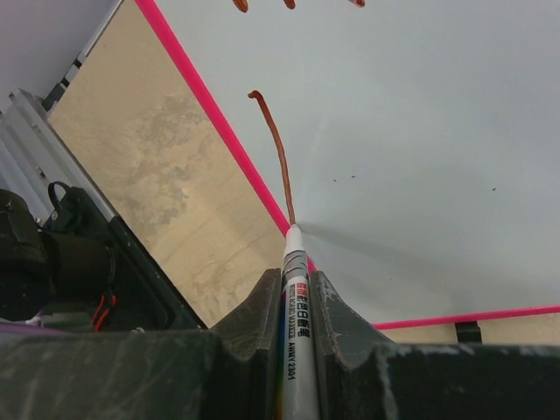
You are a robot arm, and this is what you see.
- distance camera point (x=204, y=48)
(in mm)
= 137
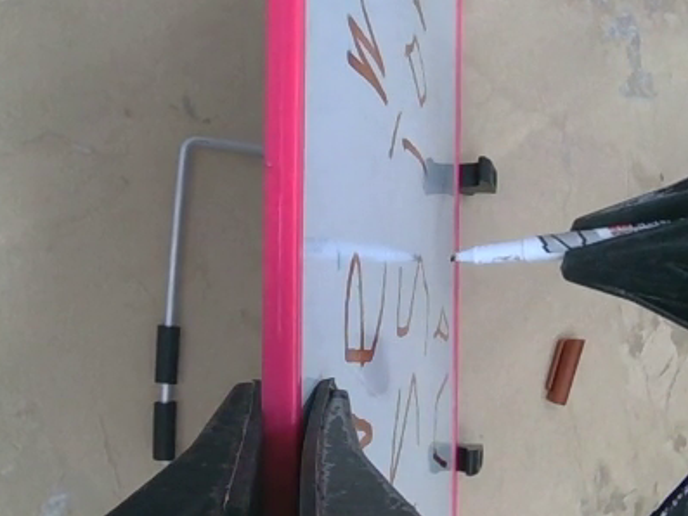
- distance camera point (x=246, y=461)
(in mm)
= 101
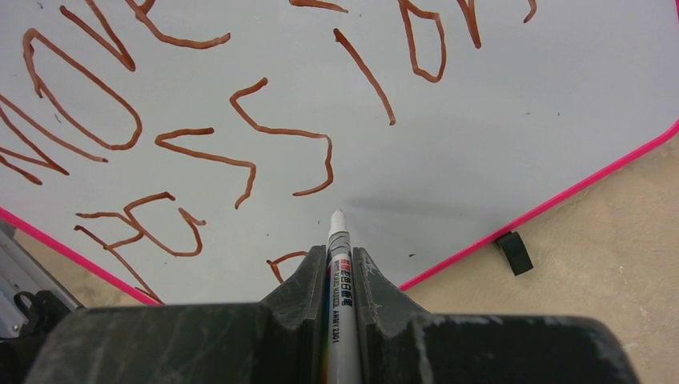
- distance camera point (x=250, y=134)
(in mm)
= 169
